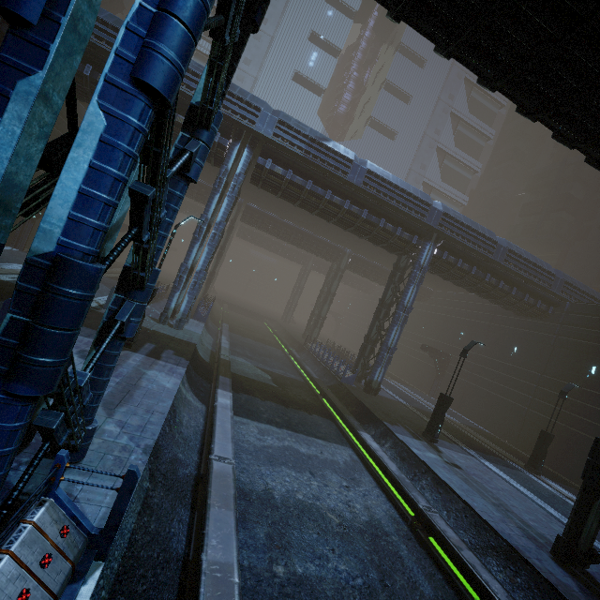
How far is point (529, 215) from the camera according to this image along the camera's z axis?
144 ft

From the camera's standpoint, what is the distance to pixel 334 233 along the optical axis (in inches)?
1224

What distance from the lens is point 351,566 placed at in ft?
22.6

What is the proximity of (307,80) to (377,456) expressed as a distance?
48402 millimetres

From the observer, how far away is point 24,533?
3178 mm

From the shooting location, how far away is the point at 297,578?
605cm

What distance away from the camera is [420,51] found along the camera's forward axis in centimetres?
4578

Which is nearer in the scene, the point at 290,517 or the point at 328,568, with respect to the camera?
the point at 328,568

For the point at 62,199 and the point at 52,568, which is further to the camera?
the point at 52,568

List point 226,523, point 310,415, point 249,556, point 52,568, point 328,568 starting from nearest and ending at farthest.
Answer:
1. point 52,568
2. point 226,523
3. point 249,556
4. point 328,568
5. point 310,415

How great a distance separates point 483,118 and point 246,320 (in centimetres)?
5118

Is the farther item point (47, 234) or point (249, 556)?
point (249, 556)

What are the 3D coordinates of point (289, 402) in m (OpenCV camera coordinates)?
(-0.58, 5.50, 16.06)

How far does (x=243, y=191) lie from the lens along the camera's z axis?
29.1m

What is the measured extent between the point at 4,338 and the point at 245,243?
69.0 m

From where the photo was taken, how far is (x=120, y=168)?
109 inches

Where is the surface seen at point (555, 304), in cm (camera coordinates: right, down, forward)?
(2003, 33, 2352)

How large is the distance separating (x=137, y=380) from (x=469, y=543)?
11180mm

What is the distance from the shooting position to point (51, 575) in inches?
125

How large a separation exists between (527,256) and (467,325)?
35.7 feet

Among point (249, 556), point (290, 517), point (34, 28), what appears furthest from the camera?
point (290, 517)

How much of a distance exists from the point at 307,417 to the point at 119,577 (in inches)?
443

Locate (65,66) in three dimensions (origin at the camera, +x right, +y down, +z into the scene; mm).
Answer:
(-2118, -2109, 2705)
